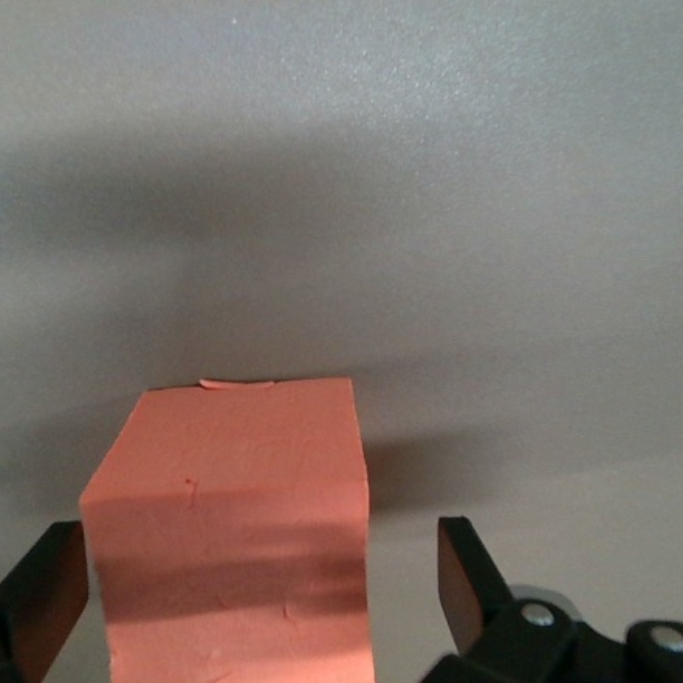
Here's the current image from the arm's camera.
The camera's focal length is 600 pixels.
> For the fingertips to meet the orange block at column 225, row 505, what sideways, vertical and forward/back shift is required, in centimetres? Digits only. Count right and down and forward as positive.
[-0.6, -2.4, -3.6]
